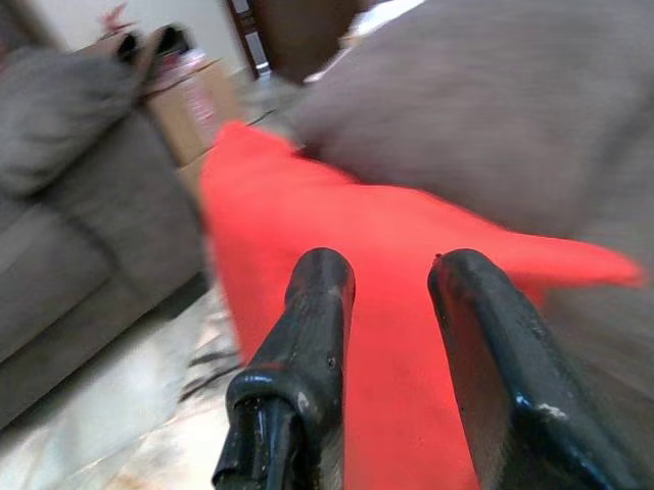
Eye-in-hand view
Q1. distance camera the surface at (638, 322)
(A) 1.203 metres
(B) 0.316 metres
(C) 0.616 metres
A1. B

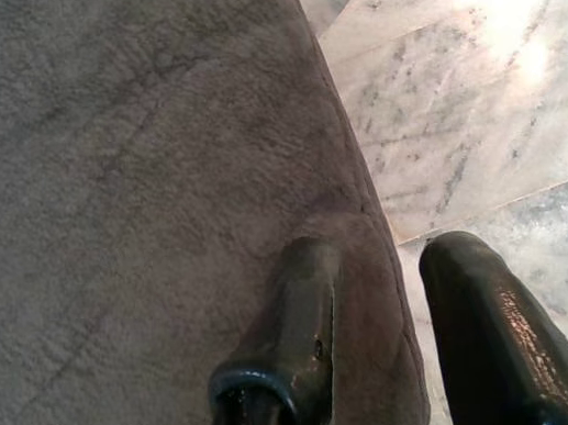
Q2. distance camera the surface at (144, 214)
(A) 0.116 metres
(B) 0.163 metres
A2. A

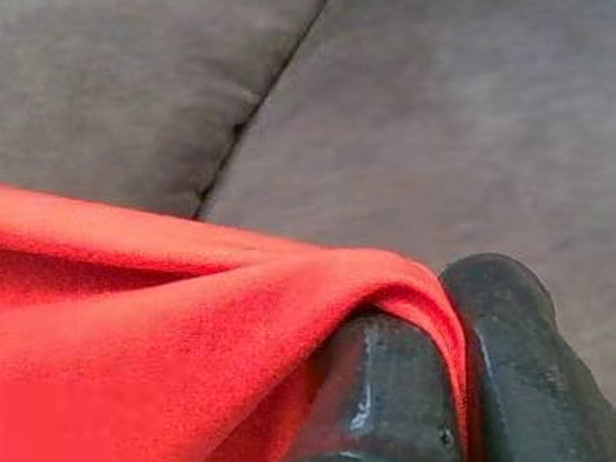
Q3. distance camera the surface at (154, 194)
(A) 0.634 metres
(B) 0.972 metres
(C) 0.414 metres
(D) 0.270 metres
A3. C

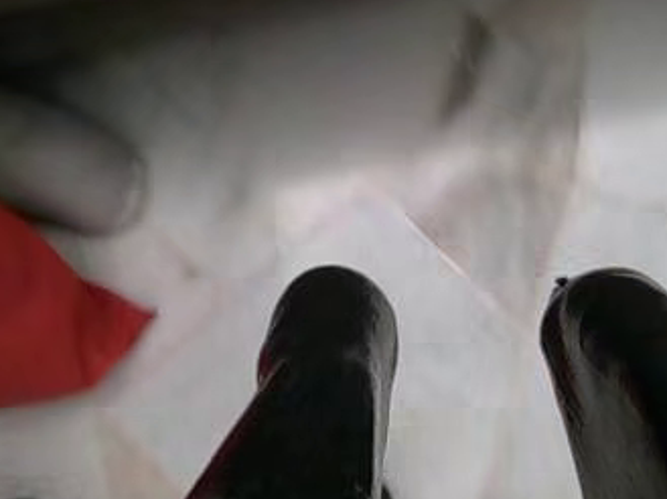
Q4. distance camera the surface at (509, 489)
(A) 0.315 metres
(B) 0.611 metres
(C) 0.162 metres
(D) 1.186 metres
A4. B

